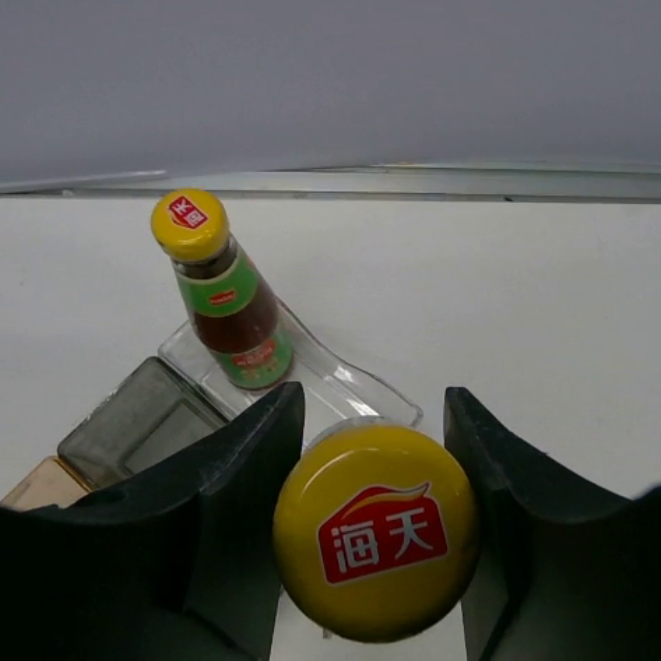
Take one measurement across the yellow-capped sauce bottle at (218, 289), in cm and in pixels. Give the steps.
Physical size ~ 4.0 cm
Opposite edges: (186, 306), (256, 271)
Size in pixels = sqrt((256 - 186)**2 + (306 - 271)**2) = 78 px
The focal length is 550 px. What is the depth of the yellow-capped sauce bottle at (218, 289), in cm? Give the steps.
Distance from the camera = focal length * physical size / size in pixels = 550 * 4.0 / 78 = 28.2 cm
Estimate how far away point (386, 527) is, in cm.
8.5
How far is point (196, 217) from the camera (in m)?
0.239
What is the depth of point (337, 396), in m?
0.409
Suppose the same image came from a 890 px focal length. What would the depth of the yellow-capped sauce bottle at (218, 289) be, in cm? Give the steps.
Distance from the camera = focal length * physical size / size in pixels = 890 * 4.0 / 78 = 45.6 cm
